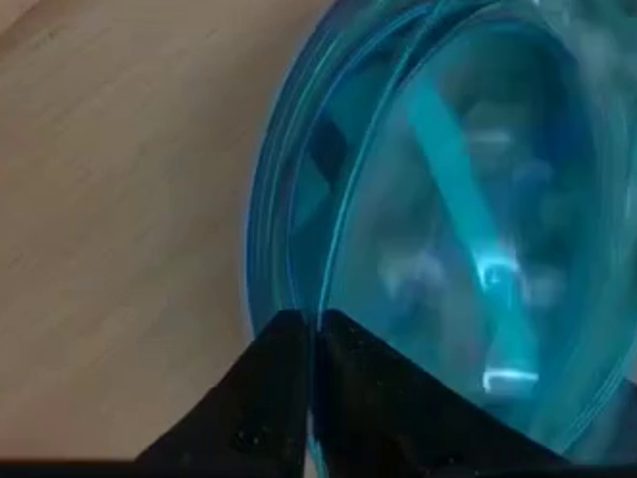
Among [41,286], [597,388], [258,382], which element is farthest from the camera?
[597,388]

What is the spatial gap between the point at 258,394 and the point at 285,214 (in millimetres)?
64

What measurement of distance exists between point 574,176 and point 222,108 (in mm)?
108

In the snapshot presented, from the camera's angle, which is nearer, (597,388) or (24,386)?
(24,386)

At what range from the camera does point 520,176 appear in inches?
7.05

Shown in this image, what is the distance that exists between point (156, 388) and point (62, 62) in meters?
0.08

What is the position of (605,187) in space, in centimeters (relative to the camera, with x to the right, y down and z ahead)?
(8.5, -1.5, 19.5)

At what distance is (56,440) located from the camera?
135 mm

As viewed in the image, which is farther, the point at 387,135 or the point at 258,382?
the point at 387,135

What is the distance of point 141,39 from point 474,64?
8.2cm

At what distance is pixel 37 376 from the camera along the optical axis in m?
0.13

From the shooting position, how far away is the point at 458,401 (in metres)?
0.07

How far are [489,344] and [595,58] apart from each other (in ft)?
0.28

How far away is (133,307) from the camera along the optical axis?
13.9cm

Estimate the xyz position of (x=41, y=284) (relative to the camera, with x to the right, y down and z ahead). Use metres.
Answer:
(-0.059, 0.010, 0.127)

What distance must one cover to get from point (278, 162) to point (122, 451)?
7.8 centimetres

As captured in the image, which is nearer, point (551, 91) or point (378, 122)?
point (378, 122)

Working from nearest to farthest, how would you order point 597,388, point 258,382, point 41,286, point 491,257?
1. point 258,382
2. point 41,286
3. point 491,257
4. point 597,388

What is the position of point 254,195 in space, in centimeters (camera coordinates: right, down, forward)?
(-1.4, -0.9, 13.1)

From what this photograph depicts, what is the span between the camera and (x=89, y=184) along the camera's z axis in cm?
12.9

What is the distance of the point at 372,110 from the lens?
0.444 feet

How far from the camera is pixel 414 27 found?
0.14 m

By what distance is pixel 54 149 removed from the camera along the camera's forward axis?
0.12 metres
